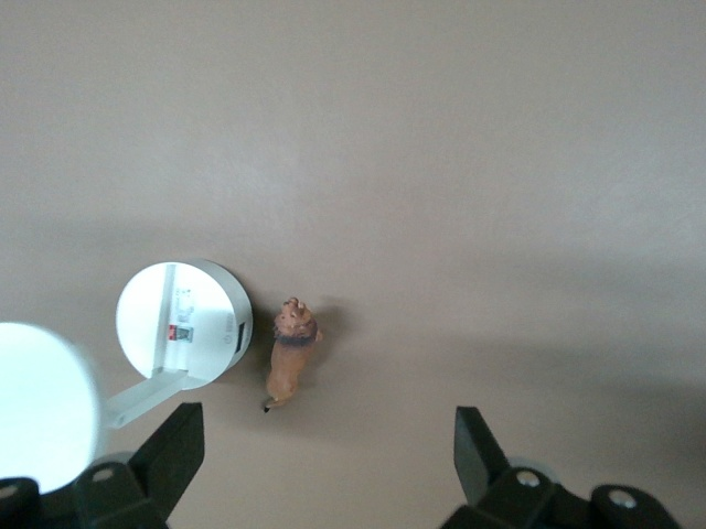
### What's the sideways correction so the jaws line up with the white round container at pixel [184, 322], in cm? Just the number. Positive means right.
-14.6

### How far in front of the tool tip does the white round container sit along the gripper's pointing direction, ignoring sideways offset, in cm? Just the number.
22.4

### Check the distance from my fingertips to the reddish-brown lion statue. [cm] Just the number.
19.5

